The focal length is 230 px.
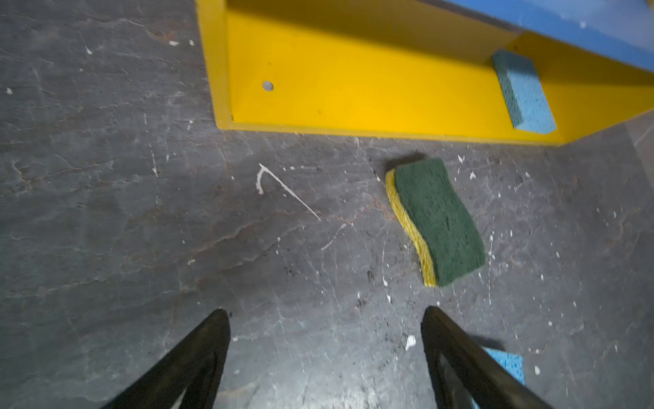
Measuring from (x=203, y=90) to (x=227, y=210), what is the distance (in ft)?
0.338

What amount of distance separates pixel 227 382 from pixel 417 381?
0.154 metres

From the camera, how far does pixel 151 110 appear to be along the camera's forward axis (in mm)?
181

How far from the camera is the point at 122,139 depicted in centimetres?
16.9

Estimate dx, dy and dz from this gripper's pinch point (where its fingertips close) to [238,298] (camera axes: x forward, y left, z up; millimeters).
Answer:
(72, 64, -20)

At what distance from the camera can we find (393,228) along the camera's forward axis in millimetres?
227

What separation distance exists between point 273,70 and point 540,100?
38.7 cm

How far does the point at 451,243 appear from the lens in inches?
8.53

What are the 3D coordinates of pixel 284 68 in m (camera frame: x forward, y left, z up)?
(0.219, 0.039, 0.114)

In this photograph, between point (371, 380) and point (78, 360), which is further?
point (371, 380)

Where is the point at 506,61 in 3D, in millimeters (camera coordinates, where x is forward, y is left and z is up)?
(335, -265, 184)

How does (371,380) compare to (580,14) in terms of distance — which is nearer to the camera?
(580,14)

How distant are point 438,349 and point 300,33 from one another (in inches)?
10.51

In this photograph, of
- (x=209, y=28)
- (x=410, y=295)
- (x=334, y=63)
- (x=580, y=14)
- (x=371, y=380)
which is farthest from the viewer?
(x=334, y=63)

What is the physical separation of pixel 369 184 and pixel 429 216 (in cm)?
6.3

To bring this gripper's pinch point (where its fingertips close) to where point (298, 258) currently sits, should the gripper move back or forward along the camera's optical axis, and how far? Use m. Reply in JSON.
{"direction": "forward", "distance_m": 0.094}

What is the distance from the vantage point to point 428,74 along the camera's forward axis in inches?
11.31

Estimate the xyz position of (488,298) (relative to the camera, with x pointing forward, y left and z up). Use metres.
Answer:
(0.244, -0.173, -0.103)

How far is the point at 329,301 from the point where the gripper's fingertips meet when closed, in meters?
0.098

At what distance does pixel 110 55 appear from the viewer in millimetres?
182

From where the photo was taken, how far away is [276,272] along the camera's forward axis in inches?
7.11

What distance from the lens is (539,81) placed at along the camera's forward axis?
35.0 centimetres

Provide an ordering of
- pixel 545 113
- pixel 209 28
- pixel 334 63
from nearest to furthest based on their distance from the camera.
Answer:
pixel 209 28 < pixel 334 63 < pixel 545 113

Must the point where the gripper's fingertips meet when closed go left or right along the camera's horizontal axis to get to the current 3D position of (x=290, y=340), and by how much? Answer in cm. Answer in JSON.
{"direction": "left", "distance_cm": 2.7}

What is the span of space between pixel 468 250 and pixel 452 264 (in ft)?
0.086

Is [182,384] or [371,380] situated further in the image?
[371,380]

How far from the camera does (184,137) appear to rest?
184 mm
